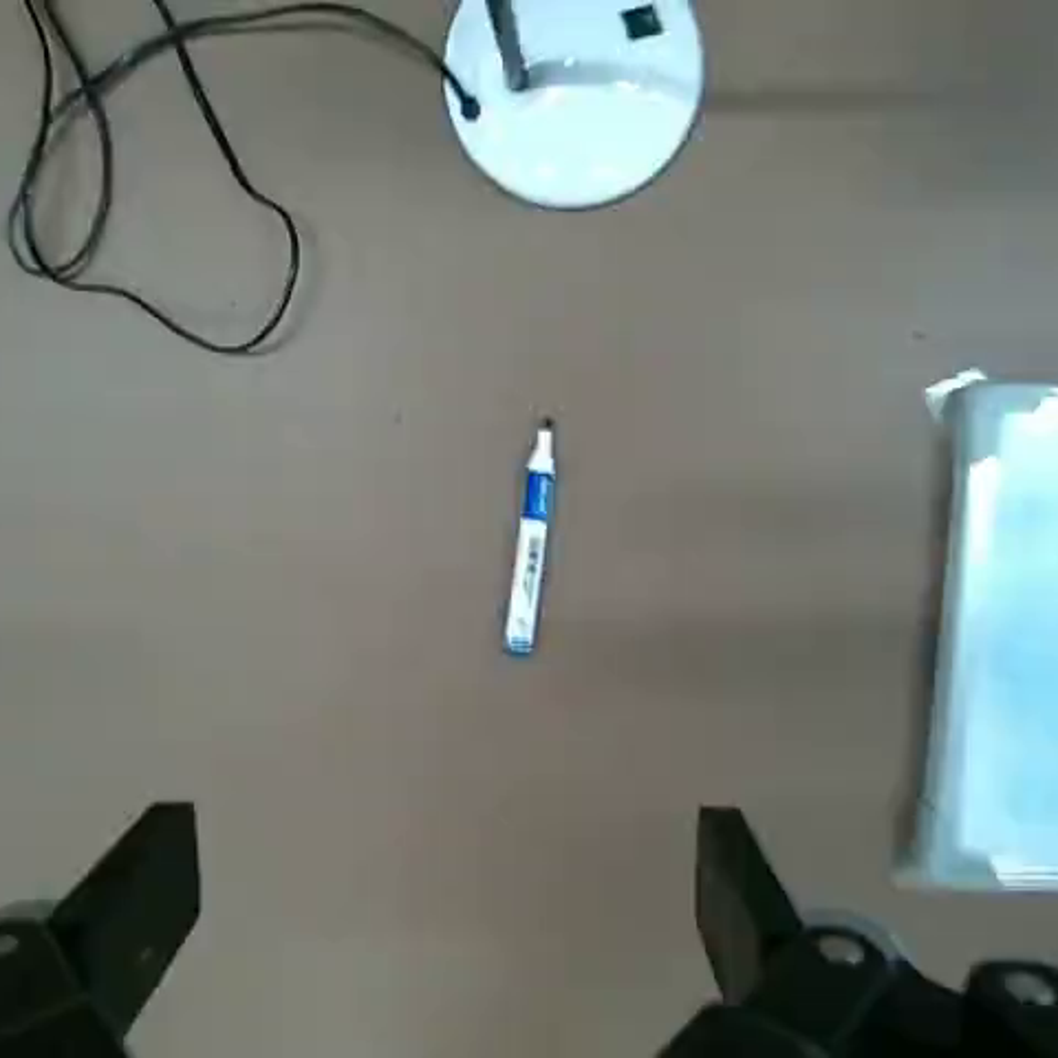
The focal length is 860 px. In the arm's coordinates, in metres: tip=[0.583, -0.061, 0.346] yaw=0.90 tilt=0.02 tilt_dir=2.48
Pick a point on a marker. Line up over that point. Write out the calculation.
Marker: pixel (530, 556)
Spot straight below the gripper: (493, 565)
Gap right in the picture ≈ 0.021 m
Gap up in the picture ≈ 0.006 m
Picture right, in the arm's axes = (cos(yaw), sin(yaw)) = (cos(0.90), sin(0.90)) = (0.622, 0.783)
Picture up, in the arm's axes = (-sin(yaw), cos(yaw)) = (-0.783, 0.622)
Move = gap right × picture right + gap up × picture up = 0.021 × (0.622, 0.783) + 0.006 × (-0.783, 0.622) = (0.008, 0.020) m
Target = tip + move = (0.583, -0.061) + (0.008, 0.020) = (0.591, -0.041) m
Distance to move = √(0.008² + 0.020²) = 0.022 m
Lined up before the move (within 0.02 m)? 0.022 ≥ 0.02, so no
